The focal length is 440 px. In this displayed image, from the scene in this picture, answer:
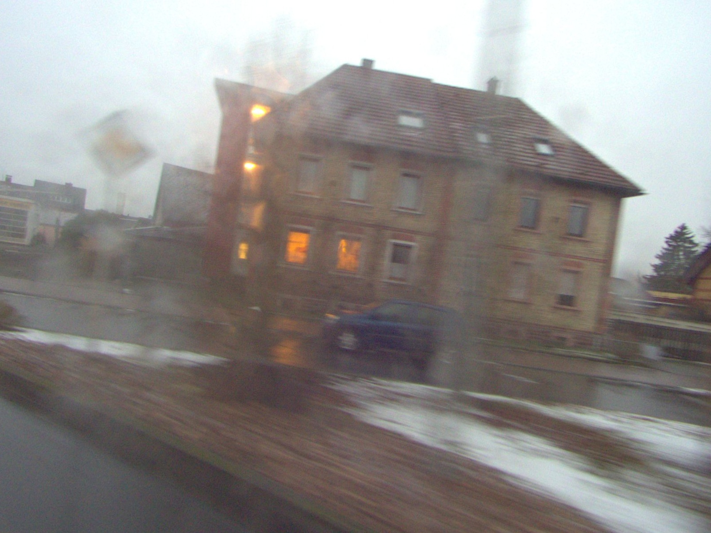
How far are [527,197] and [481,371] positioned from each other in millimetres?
2446

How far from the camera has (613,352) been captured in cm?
1830

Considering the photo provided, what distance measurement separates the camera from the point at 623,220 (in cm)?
1960

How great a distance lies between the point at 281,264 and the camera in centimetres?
546

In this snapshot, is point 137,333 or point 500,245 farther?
point 137,333

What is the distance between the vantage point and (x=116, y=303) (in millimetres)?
12923

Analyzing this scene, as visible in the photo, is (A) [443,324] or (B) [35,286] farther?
(B) [35,286]

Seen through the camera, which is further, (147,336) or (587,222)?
(587,222)

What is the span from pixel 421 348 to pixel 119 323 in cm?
722

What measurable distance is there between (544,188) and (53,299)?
12663 mm

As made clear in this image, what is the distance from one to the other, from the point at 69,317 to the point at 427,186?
8604 mm

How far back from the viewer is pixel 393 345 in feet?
35.4

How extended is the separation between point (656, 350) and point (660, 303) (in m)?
21.9

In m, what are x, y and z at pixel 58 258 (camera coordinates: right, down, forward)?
(-16.13, -0.42, 24.02)

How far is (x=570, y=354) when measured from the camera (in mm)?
15860

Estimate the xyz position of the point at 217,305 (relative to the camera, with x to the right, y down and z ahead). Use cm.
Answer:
(-180, 49, 572)

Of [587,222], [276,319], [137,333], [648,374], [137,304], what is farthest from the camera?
[587,222]

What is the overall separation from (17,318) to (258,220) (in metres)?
4.26

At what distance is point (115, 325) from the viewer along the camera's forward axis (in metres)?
9.71

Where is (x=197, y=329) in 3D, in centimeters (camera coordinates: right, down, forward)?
(-220, 85, 609)

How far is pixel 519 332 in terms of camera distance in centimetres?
576

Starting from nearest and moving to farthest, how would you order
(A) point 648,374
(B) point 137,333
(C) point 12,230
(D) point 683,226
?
(B) point 137,333 < (A) point 648,374 < (C) point 12,230 < (D) point 683,226

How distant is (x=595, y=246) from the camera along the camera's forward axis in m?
19.6
